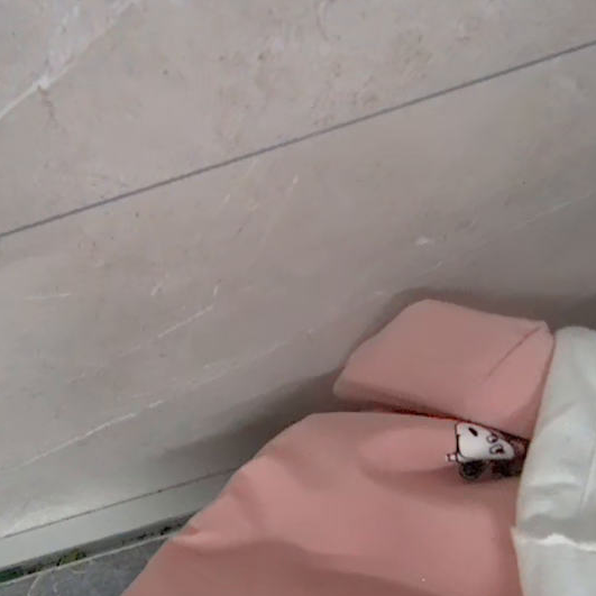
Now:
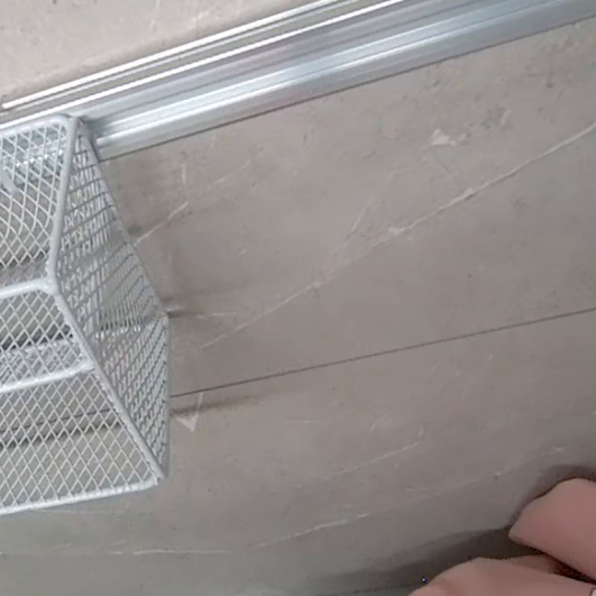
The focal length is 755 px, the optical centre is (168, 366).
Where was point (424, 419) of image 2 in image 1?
[219, 273]
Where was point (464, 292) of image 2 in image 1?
[257, 83]
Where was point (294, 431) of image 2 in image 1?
[51, 309]
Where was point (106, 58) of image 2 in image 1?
out of view
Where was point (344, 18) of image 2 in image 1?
out of view
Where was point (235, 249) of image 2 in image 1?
out of view
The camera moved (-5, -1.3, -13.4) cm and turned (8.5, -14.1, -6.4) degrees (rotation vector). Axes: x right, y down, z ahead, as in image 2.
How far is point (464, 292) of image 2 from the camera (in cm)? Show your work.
In image 1: (257, 83)
Lens distortion: small, but non-square pixels can throw off triangulation
Estimated depth ≈ 42.4 cm
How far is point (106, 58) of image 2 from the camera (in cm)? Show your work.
In image 1: out of view, so can't triangulate
Estimated depth ≈ 34.7 cm
